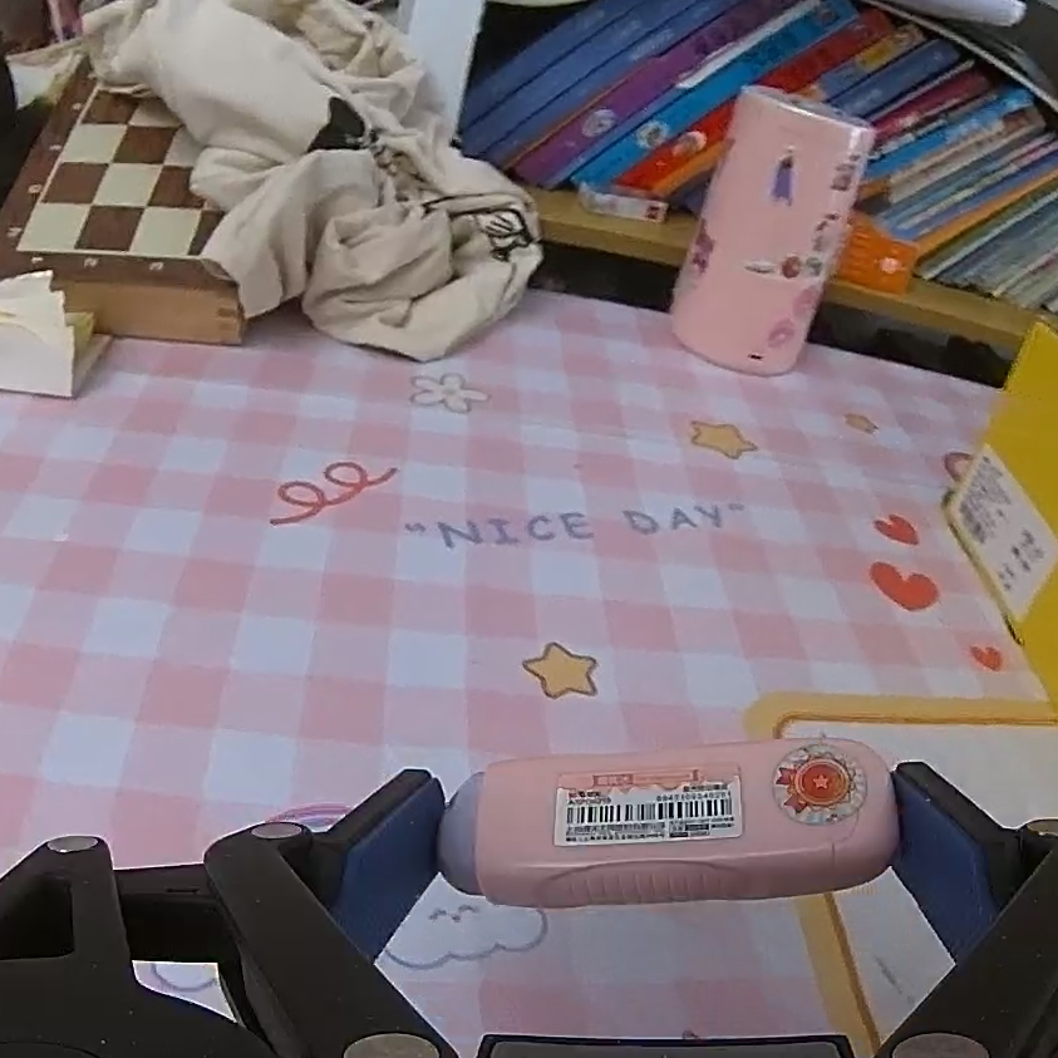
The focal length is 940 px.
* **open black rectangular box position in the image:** open black rectangular box not found
